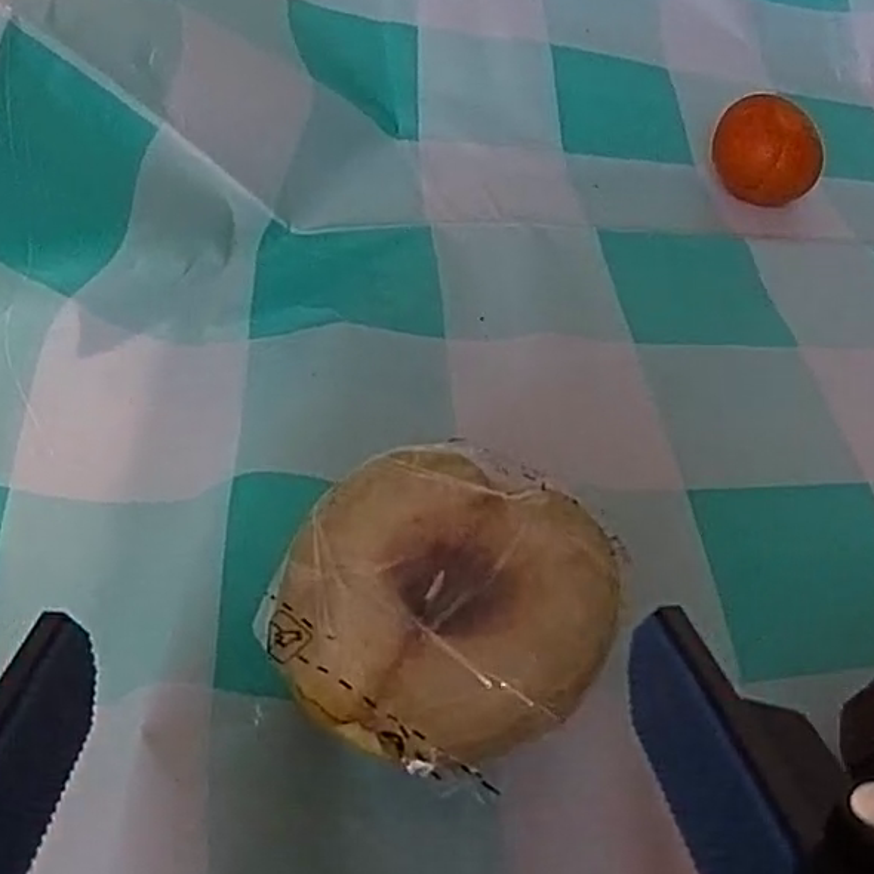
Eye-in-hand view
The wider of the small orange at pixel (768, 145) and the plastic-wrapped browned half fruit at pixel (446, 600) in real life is the plastic-wrapped browned half fruit.
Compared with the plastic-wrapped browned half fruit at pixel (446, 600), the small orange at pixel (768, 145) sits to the right in the photo.
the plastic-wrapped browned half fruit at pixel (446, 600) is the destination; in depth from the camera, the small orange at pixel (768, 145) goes closer
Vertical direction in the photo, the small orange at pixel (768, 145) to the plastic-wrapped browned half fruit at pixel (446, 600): down.
